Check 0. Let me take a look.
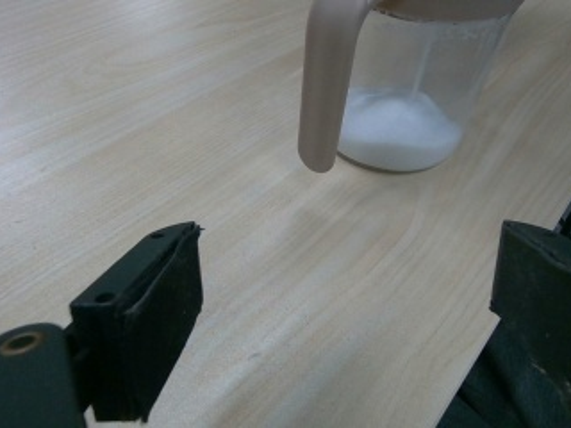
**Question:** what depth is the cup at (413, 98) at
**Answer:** Somewhere near 158 mm.

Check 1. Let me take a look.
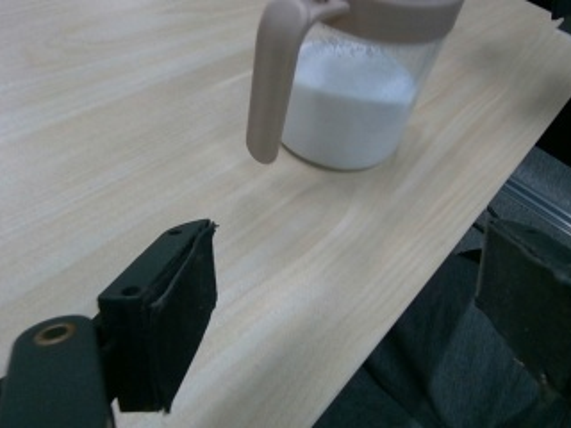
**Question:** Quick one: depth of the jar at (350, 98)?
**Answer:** Close to 177 mm.

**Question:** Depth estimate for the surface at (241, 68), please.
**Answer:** I'd estimate 261 mm.

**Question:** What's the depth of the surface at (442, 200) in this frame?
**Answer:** Approximately 210 mm.

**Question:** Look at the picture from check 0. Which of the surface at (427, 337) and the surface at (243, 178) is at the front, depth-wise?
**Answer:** The nearer one is the surface at (427, 337).

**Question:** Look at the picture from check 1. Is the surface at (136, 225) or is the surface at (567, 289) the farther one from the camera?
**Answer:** The farther one is the surface at (136, 225).

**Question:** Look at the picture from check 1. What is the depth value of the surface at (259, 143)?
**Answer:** It's about 171 mm away.

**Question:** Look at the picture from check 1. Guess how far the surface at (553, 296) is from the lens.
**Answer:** Its depth is about 67 mm.

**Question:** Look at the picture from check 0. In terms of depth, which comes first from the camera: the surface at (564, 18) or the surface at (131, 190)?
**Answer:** Should be the surface at (131, 190).

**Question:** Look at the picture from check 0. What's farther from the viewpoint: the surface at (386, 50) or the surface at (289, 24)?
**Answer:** The surface at (289, 24) sits farther back.

